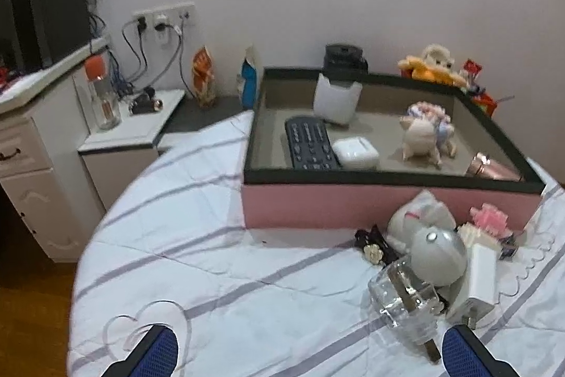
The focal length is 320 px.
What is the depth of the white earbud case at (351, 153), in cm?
32.0
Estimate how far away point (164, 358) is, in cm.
9.7
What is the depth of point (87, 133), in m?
0.888
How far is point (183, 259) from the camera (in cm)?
23.7
